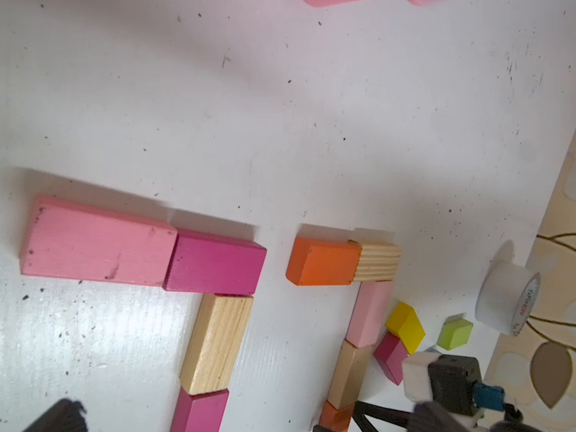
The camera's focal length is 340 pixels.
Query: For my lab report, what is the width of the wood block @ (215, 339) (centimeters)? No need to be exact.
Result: Around 3 centimeters.
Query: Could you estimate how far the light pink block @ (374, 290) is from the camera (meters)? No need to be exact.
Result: Around 0.30 meters.
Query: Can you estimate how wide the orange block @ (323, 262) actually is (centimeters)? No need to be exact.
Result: Around 3 centimeters.
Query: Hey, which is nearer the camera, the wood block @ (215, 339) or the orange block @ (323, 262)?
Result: The wood block.
